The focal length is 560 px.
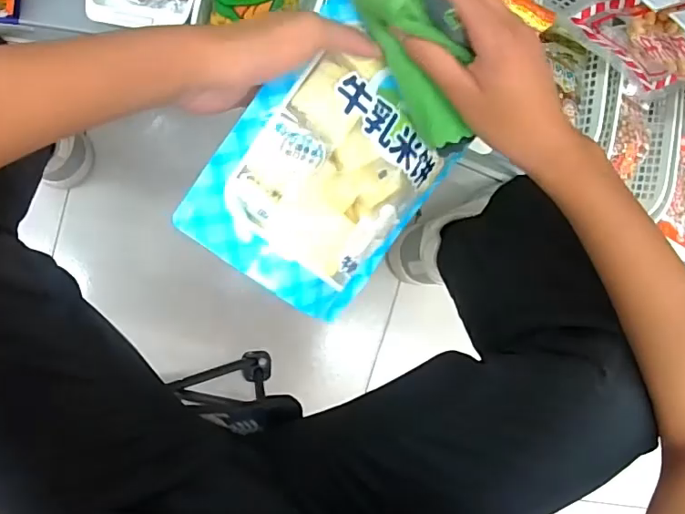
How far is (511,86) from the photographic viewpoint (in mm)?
313

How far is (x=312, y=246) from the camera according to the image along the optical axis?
0.385 meters

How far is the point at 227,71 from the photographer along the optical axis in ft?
1.020

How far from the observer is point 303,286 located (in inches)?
15.04

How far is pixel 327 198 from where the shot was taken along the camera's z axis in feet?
1.259

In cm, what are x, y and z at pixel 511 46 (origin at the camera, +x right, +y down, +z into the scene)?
(10.6, -12.9, 31.3)

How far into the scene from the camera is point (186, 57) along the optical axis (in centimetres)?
28.7

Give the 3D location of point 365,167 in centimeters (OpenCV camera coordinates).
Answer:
(1.7, -6.2, 38.9)

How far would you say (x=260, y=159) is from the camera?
0.361 m

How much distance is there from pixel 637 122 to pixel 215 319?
716 millimetres

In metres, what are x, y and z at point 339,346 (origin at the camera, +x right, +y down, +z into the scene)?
(-0.004, 0.136, 0.850)

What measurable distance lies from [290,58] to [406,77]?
0.081 m

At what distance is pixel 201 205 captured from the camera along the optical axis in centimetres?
35.8

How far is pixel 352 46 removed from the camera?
1.149ft

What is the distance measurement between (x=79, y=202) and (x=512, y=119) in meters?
0.626
